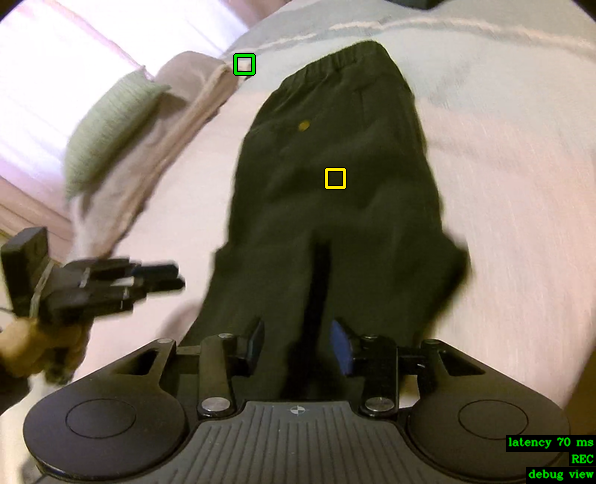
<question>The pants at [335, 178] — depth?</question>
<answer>9.8 inches or so.</answer>
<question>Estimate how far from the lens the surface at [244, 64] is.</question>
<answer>Estimated at 24.3 inches.</answer>
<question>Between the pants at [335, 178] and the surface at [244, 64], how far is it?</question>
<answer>About 24.4 inches apart.</answer>
